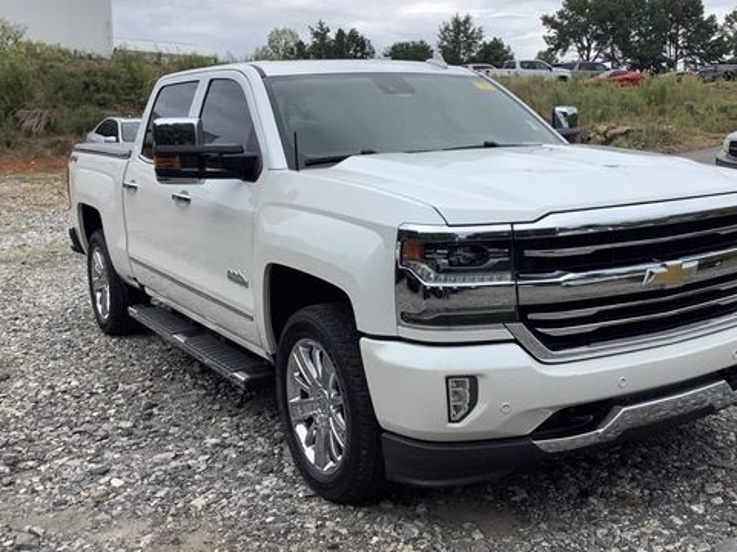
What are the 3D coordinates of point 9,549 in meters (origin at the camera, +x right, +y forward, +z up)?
(-1.47, 3.67, -1.13)

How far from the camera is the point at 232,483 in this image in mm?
4182

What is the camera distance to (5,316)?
778 cm

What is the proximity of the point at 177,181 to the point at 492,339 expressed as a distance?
2065 millimetres

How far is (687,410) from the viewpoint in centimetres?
343

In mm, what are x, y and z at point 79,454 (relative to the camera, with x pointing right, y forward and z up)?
(-1508, 4627, -934)

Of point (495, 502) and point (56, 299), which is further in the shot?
point (56, 299)

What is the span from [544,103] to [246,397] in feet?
75.5

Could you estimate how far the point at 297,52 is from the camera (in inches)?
2103

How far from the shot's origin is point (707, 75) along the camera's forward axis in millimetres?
54560

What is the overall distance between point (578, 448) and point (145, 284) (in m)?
3.53

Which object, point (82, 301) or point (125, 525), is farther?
point (82, 301)

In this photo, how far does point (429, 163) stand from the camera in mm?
4003

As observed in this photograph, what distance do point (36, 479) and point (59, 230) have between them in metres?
9.47

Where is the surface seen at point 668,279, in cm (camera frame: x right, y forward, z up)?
(118, 337, -1)

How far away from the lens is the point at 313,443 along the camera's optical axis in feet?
13.0

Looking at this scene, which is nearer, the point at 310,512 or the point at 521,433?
the point at 521,433

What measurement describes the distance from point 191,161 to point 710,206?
2338 millimetres

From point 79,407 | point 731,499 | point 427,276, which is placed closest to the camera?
point 427,276

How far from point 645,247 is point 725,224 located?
0.51 m

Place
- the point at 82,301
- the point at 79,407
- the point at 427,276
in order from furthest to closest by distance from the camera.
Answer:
the point at 82,301 → the point at 79,407 → the point at 427,276

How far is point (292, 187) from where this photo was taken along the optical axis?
3.96 meters

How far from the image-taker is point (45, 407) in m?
5.38
